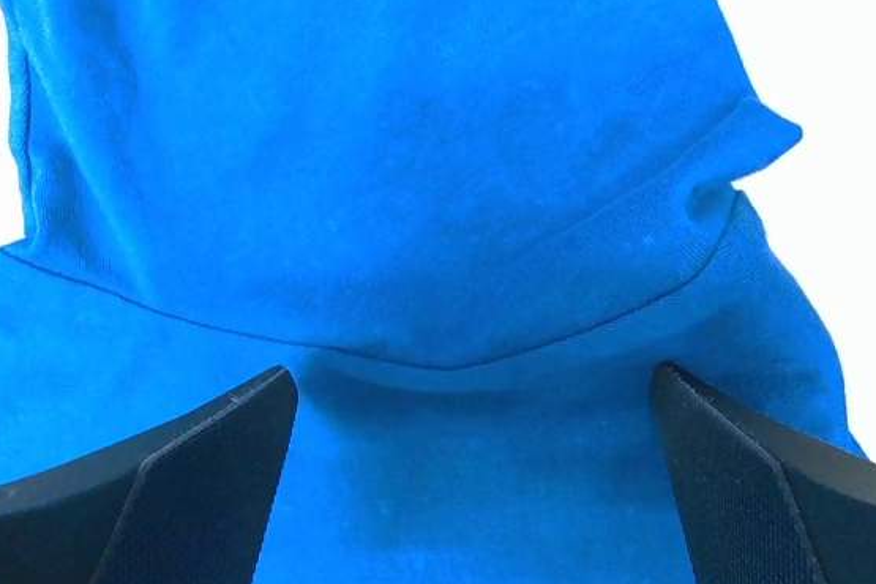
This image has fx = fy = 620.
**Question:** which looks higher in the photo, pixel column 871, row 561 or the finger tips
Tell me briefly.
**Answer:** The finger tips are higher in the photo.

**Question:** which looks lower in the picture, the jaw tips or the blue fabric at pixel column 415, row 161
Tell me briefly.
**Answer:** In the picture, the jaw tips appear lower than the blue fabric at pixel column 415, row 161.

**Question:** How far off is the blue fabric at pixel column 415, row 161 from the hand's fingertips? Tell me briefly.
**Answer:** It measures 0.053 metres.

